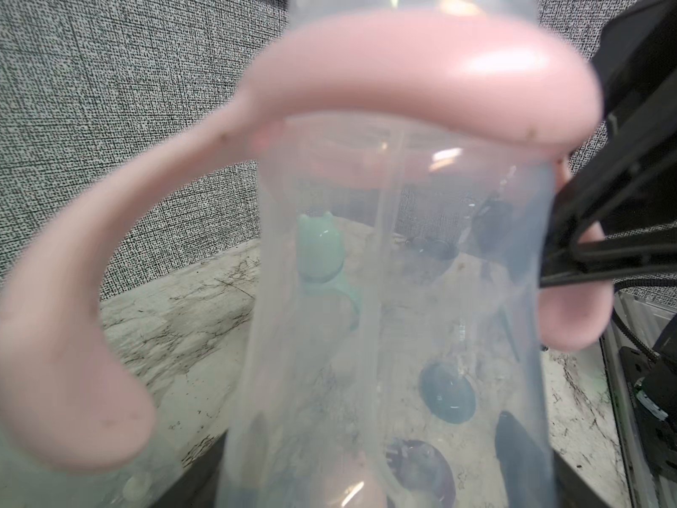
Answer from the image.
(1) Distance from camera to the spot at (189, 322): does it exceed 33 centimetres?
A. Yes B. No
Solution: A. Yes
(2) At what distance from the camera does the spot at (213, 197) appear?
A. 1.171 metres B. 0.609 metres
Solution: B. 0.609 metres
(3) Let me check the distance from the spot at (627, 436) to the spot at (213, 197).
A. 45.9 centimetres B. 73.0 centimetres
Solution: B. 73.0 centimetres
